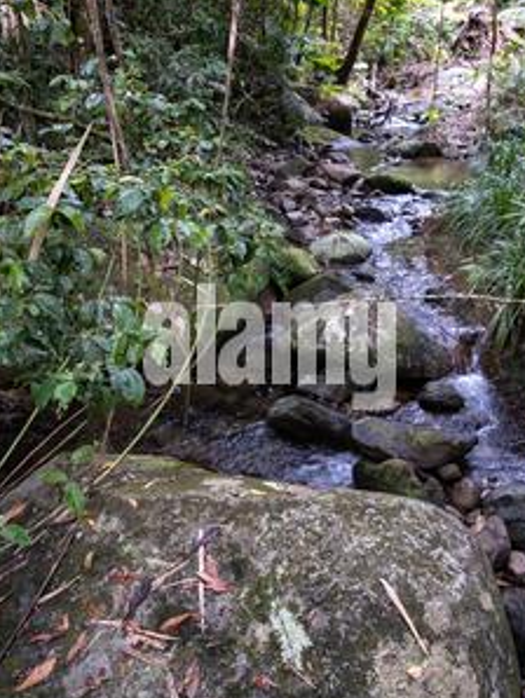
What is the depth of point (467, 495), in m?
3.067
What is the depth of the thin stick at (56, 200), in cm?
190.1
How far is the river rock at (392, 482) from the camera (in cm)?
303.7
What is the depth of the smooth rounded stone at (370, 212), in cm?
624.6
